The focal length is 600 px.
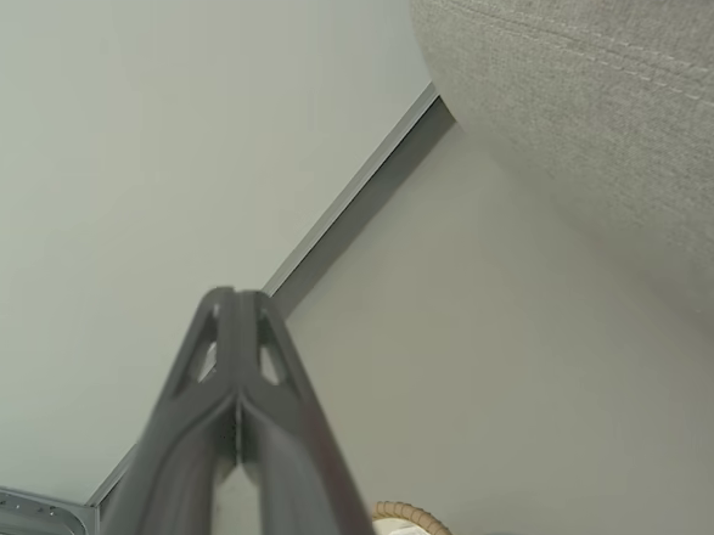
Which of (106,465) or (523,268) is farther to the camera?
(106,465)

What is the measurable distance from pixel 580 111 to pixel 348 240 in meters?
0.582

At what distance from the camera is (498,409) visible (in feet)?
1.944

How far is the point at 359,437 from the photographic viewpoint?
2.256 feet

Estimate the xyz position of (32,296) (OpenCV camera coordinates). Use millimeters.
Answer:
(-388, 36, 658)

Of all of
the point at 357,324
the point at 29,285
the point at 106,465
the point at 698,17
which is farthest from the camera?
the point at 106,465

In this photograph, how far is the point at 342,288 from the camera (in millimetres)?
805

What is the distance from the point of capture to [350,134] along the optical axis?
716mm

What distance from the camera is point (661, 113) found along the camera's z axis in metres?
0.232

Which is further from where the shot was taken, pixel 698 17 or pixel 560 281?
pixel 560 281

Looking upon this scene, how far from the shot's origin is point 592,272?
0.585 meters

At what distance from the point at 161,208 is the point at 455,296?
0.341m

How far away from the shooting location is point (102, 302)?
0.702 metres

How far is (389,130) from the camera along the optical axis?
736 millimetres

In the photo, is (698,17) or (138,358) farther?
(138,358)

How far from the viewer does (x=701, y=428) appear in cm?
48.3

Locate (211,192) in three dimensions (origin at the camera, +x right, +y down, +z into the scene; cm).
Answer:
(-16.9, -8.8, 68.3)

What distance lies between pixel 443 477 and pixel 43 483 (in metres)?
0.611

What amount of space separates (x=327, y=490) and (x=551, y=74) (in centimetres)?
24.8

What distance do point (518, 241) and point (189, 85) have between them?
37.3cm

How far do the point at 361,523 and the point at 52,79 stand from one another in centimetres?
60.1

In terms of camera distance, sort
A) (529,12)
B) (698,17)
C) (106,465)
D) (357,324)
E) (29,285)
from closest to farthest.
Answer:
(698,17)
(529,12)
(29,285)
(357,324)
(106,465)

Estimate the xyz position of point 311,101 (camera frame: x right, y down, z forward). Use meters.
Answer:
(-0.050, -0.186, 0.673)
